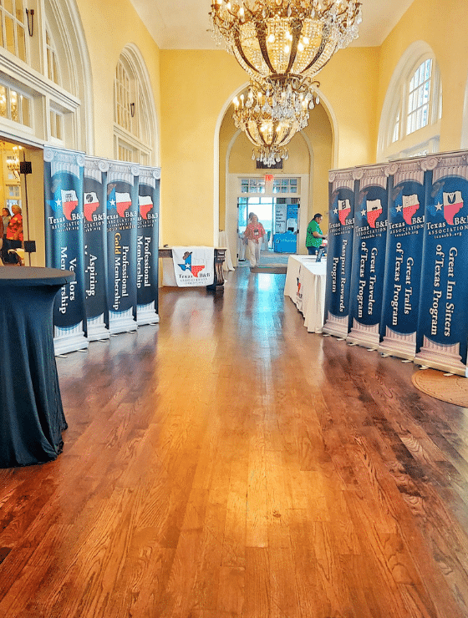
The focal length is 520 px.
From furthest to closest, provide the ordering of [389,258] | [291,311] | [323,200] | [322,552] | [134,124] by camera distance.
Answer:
1. [323,200]
2. [134,124]
3. [291,311]
4. [389,258]
5. [322,552]

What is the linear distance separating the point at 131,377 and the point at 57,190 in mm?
1979

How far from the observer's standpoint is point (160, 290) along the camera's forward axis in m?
10.5

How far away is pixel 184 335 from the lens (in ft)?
20.4

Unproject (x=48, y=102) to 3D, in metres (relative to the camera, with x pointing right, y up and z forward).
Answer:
(-1.96, 2.19, 5.49)

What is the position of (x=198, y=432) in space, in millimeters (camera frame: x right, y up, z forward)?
(-226, -784, 3303)

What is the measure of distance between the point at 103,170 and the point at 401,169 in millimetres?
3110

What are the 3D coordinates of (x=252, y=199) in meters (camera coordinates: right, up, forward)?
(0.60, 3.51, 16.58)

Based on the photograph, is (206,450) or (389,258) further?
(389,258)

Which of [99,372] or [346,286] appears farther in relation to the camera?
[346,286]

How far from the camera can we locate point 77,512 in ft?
7.71

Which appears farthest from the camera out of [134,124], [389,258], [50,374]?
[134,124]

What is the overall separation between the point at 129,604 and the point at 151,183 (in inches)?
212

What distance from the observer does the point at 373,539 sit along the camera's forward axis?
2.18m

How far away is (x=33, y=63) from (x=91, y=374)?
326cm

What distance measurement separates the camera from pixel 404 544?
2143 millimetres

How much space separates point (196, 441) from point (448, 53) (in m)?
6.09

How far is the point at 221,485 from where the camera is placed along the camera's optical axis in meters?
2.62

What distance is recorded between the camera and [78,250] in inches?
208

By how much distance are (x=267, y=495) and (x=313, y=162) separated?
13.8 metres

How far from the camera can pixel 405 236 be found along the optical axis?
16.8 feet

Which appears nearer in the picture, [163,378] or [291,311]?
[163,378]

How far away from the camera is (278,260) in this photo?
18.5 m
